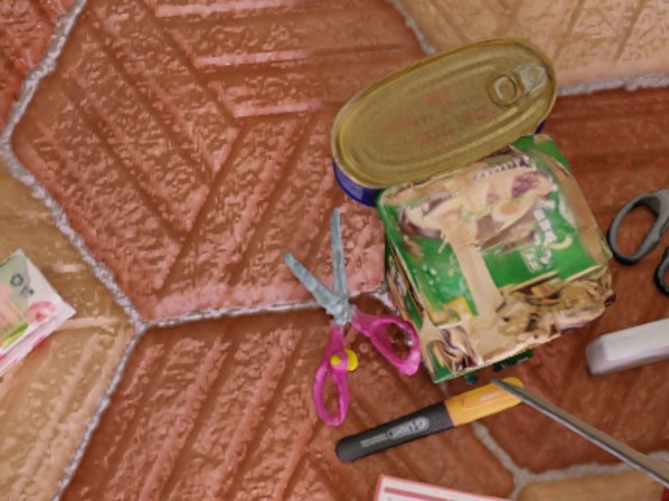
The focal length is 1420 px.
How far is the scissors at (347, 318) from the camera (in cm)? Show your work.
Opposite edges: (330, 223), (420, 365)
True size across the view ≈ 10.2 cm
Apparent size = √((420 − 330)² + (365 − 223)²) = 168 px
Depth = focal length × true size ÷ apparent size = 1420 × 10.2 ÷ 168 = 86.2 cm
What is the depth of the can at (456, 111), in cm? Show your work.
Opposite edges: (333, 161), (553, 68)
True size across the view ≈ 15.0 cm
Apparent size = √((553 − 333)² + (161 − 68)²) = 239 px
Depth = focal length × true size ÷ apparent size = 1420 × 15.0 ÷ 239 = 89.1 cm
